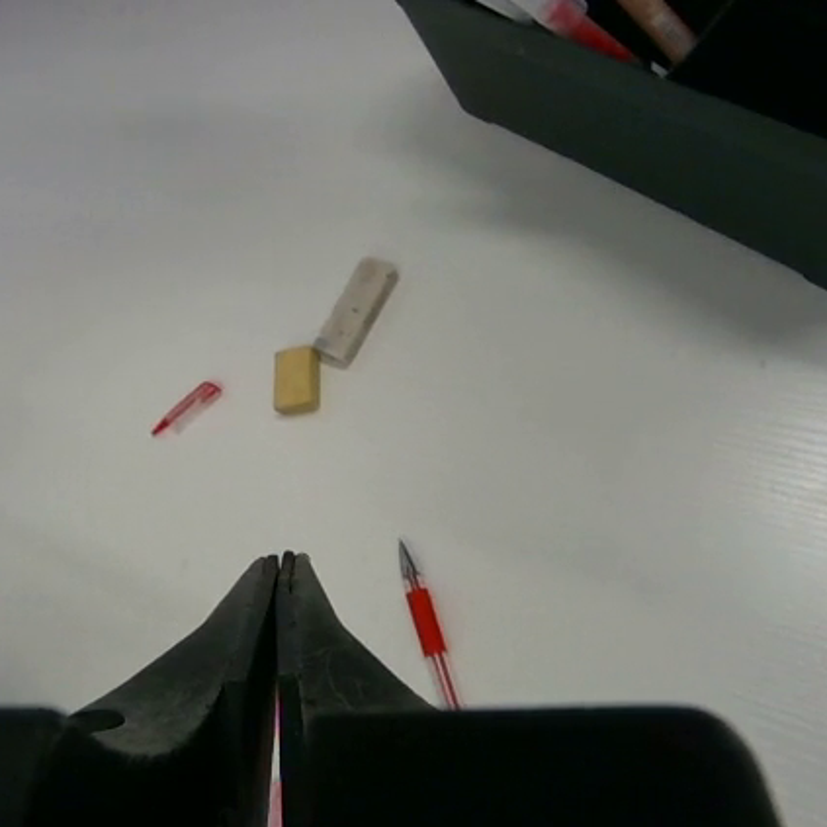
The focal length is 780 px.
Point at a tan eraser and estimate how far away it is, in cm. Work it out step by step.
Pixel: (298, 380)
Edges: (297, 347), (297, 413)
Size in the image = 413 - 347 = 66 px
Actual size ~ 3.6 cm
Distance from the camera = focal length * actual size / size in the image = 780 * 3.6 / 66 = 42.5 cm
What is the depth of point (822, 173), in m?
0.23
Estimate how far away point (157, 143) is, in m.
0.52
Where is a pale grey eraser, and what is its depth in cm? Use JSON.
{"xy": [354, 311], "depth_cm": 39.3}
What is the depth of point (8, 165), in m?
0.60
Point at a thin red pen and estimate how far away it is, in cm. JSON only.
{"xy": [425, 630], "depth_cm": 33.7}
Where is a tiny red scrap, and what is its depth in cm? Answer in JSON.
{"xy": [184, 407], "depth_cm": 44.5}
